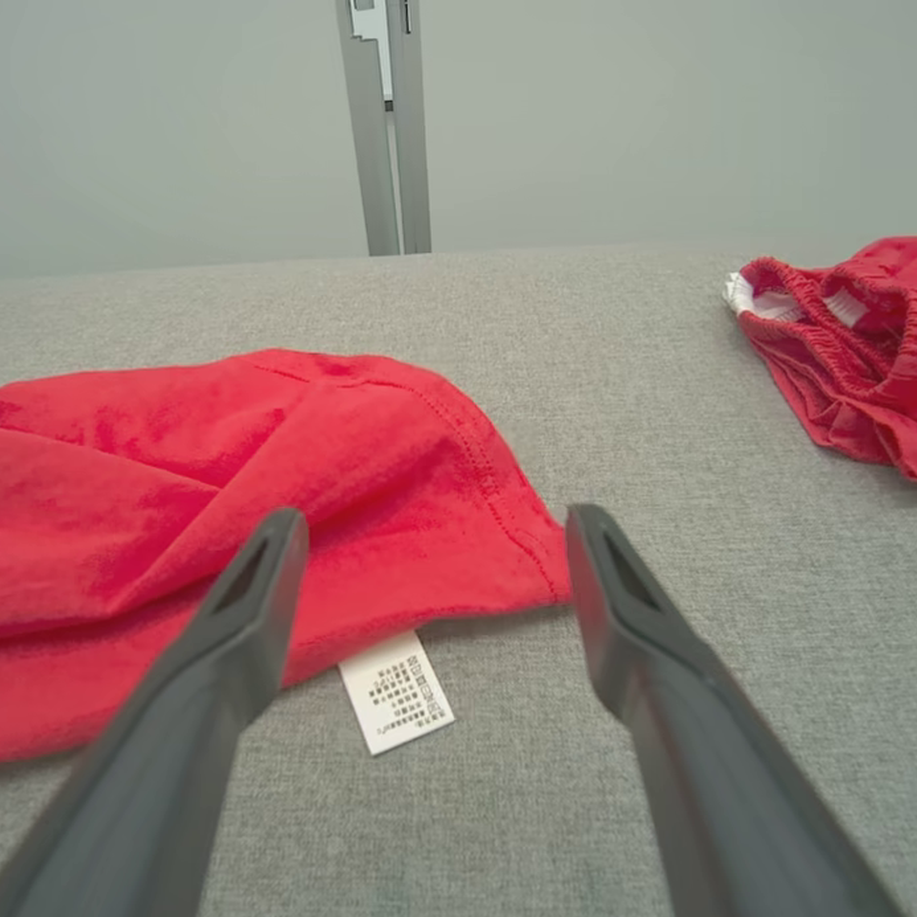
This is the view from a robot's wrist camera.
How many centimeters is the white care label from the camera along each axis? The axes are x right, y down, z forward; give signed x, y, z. (-0.2, 6.9, 19.1)
